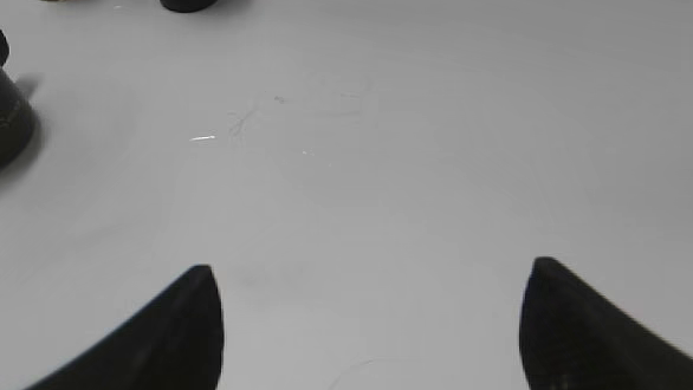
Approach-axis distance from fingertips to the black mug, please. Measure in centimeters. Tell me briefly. About 29.9 centimeters.
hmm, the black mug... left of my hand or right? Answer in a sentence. Pretty sure it's left.
